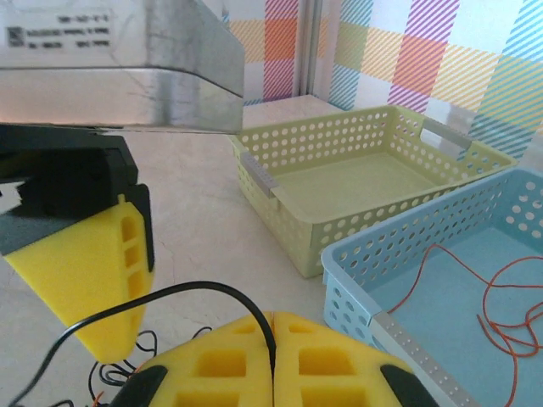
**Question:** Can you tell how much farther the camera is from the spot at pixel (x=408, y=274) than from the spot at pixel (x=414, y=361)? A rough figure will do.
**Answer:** 157 millimetres

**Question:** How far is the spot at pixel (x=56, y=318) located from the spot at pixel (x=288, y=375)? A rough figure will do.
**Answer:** 311 millimetres

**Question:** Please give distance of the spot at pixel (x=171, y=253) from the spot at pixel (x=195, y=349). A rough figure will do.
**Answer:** 309 millimetres

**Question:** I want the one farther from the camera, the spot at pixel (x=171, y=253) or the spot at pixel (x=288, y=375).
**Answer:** The spot at pixel (x=171, y=253)

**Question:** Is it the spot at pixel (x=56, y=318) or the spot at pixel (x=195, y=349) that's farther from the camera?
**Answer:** The spot at pixel (x=56, y=318)

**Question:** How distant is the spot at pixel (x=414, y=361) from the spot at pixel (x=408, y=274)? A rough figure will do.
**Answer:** 170 millimetres

